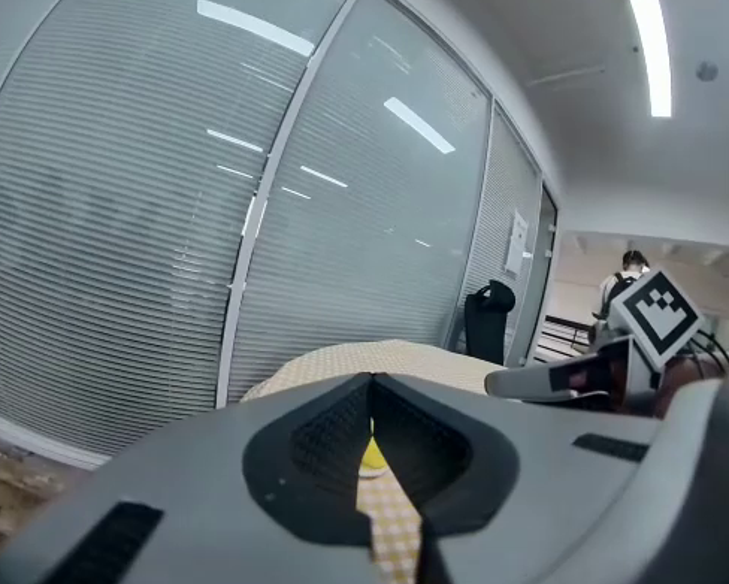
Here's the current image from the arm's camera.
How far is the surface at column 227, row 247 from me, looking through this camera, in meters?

Around 0.580 meters.

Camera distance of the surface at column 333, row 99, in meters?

Somewhere near 0.614 meters.

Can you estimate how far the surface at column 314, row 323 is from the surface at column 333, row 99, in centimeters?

About 80.1 centimeters apart.

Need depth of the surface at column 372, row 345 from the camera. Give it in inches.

Maybe 31.4 inches.

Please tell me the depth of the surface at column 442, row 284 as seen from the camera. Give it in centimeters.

Maybe 112.7 centimeters.

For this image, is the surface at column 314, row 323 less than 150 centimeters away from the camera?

Yep

